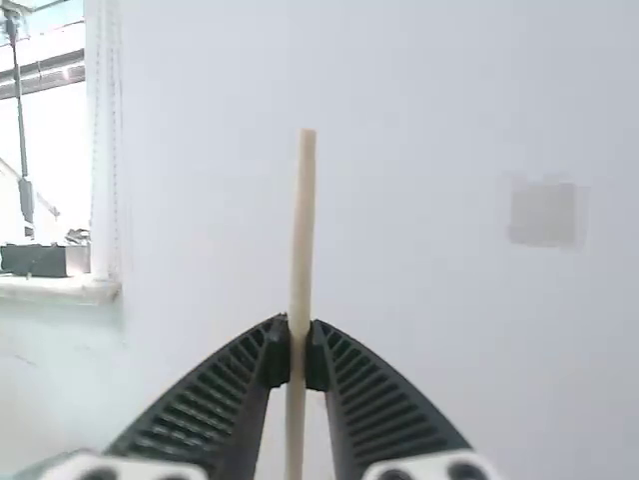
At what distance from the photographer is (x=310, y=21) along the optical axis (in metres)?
0.484

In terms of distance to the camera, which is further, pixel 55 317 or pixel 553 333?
pixel 55 317

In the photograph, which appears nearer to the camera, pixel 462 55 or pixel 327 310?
pixel 462 55

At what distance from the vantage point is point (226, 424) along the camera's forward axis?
0.087 m

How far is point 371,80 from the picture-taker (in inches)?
18.20

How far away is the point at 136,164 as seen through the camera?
0.581m

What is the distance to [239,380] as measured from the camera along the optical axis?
9.8cm

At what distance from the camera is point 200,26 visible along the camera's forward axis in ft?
1.749

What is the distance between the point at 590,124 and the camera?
0.386 m

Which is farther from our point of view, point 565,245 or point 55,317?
point 55,317

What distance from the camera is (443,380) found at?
18.28 inches

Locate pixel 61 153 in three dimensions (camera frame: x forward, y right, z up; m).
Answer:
(0.745, -0.443, 0.145)

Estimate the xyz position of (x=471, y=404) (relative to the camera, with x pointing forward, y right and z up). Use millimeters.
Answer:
(454, 142, -164)

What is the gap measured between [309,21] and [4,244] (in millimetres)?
609

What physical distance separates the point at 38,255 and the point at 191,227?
0.978 feet

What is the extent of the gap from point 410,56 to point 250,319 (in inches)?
13.50

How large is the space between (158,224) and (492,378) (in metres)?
0.433

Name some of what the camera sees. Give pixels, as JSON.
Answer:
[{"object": "stick", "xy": [303, 221]}]
